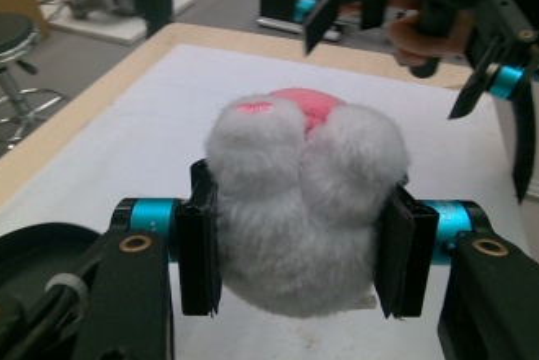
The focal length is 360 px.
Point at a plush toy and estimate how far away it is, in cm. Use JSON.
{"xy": [302, 208], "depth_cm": 8.3}
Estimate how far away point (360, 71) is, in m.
0.579
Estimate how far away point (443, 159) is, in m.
0.412
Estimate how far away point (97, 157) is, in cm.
41.2
